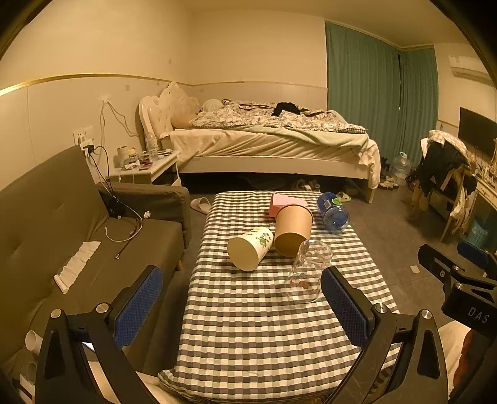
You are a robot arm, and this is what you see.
Taking error as where the robot ended minus where it should be, in image x increasing rightward: if it should be at the white paper cup at (247,249) but ended at the blue bottle at (335,216), is the error negative or positive?
[1] positive
[2] negative
1

From the camera's view, can you rule out the white paper cup at (247,249) being to the left of the blue bottle at (335,216)?
[1] yes
[2] no
2

